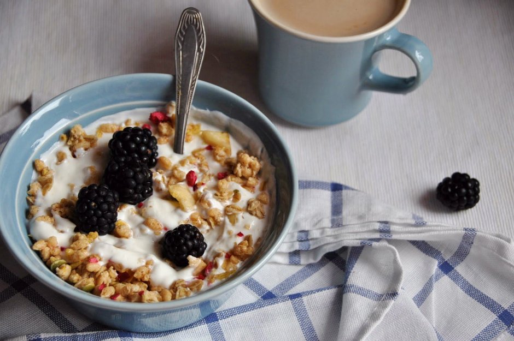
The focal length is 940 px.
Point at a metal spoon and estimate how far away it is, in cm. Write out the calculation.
Location: (186, 68)
Opposite edges: (179, 153), (193, 8)
Size in pixels = √((193 − 179)² + (153 − 8)²) = 146 px
Actual size ≈ 8.2 cm
Distance = focal length × actual size / size in pixels = 940 × 8.2 / 146 = 52.8 cm
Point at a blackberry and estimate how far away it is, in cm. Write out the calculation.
Location: (97, 209)
Opposite edges: (94, 231), (99, 185)
Size in pixels = √((99 − 94)² + (231 − 185)²) = 46 px
Actual size ≈ 2.4 cm
Distance = focal length × actual size / size in pixels = 940 × 2.4 / 46 = 49.0 cm
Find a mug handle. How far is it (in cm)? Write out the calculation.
Location: (410, 52)
Opposite edges: (378, 90), (420, 40)
Size in pixels = √((420 − 378)² + (90 − 40)²) = 65 px
Actual size ≈ 3.9 cm
Distance = focal length × actual size / size in pixels = 940 × 3.9 / 65 = 56.4 cm
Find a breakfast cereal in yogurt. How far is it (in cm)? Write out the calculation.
Location: (150, 204)
Opposite edges: (29, 222), (272, 185)
Size in pixels = √((272 − 29)² + (222 − 185)²) = 246 px
Actual size ≈ 13.0 cm
Distance = focal length × actual size / size in pixels = 940 × 13.0 / 246 = 49.7 cm
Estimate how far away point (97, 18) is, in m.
0.652
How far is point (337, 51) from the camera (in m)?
0.535
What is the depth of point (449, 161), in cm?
59.5
